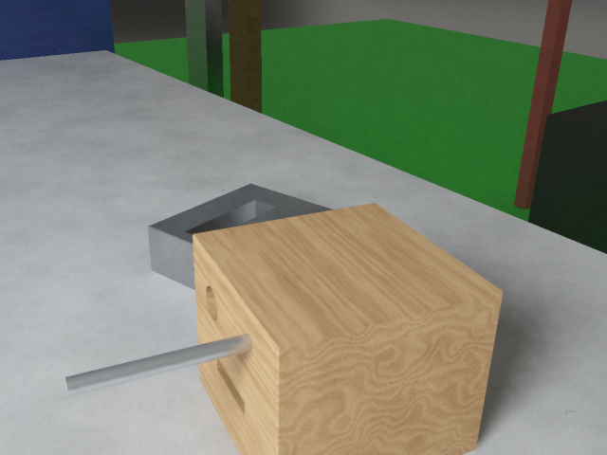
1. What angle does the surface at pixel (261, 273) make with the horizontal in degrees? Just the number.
0
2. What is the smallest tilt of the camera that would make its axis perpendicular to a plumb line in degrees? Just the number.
25
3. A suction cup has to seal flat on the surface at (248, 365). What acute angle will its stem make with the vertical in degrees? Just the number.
90
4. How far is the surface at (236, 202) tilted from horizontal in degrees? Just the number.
1
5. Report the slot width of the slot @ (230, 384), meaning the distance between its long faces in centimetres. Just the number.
0.6
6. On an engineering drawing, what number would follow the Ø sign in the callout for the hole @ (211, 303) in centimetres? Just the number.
1.3
